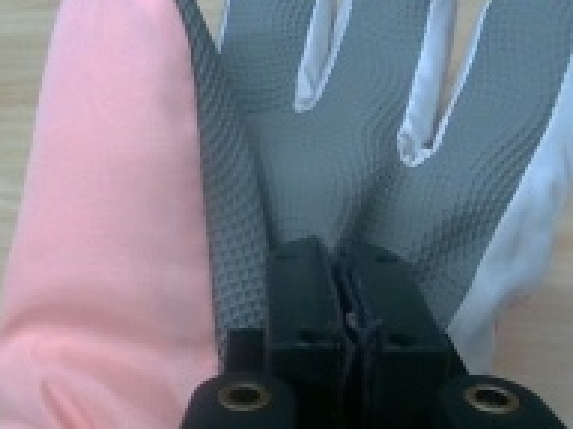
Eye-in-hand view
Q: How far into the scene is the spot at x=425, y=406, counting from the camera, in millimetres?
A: 75 millimetres
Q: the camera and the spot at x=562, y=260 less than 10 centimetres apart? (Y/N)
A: N
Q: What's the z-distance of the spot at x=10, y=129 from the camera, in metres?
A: 0.285 metres
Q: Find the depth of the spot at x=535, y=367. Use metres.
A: 0.175 metres
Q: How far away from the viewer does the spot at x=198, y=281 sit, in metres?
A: 0.125 metres
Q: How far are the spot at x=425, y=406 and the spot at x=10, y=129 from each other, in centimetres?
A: 25.8 centimetres
